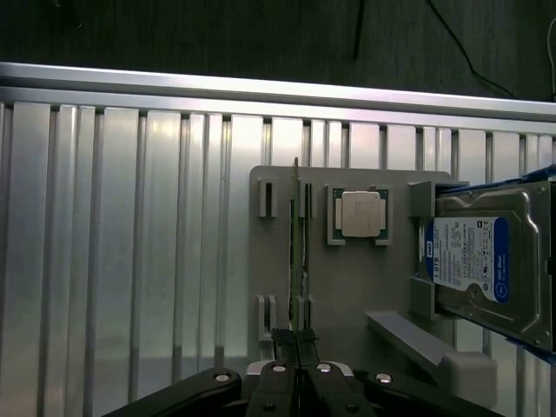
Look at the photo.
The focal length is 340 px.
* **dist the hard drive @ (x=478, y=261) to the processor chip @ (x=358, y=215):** 4.2 inches
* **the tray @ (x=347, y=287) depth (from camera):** 13.1 inches
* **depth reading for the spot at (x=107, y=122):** 12.6 inches
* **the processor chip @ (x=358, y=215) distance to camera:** 12.7 inches
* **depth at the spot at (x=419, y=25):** 50.8 inches
